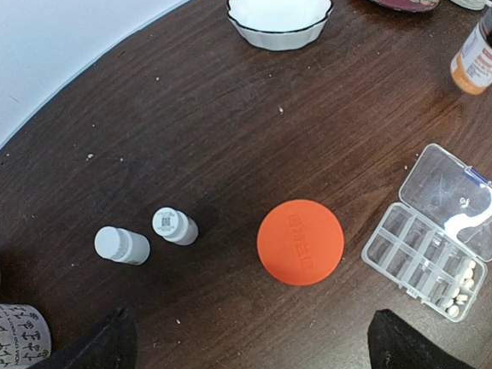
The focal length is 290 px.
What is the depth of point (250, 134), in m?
0.313
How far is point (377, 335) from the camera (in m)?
0.091
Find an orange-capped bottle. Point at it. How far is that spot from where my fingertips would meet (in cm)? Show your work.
Where the fingertips would meet: at (253, 330), depth ≈ 9.3 cm
Orange-capped bottle: at (301, 242), depth ≈ 16.4 cm
Ahead = object depth − fingertip depth = 16.4 − 9.3 = 7.1 cm
Right of the fingertips ≈ 2.8 cm
Down from the fingertips ≈ -1.7 cm
Total distance = √(ahead² + right² + down²) = √(7.1² + 2.8² + (-1.7)²) = 7.8 cm
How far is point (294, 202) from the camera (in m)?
0.173
